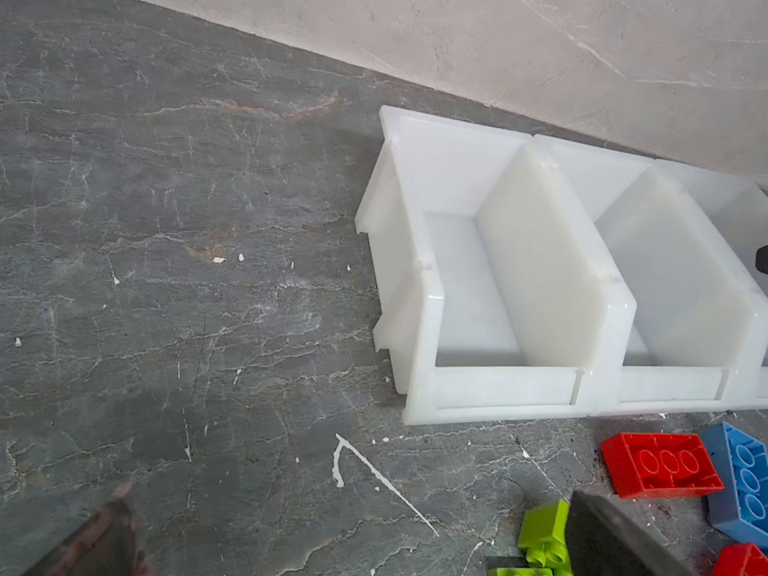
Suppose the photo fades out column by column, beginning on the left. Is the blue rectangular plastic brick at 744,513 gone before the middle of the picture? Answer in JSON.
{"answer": "no"}
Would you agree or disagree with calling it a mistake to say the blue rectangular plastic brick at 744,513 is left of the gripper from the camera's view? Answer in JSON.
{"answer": "agree"}
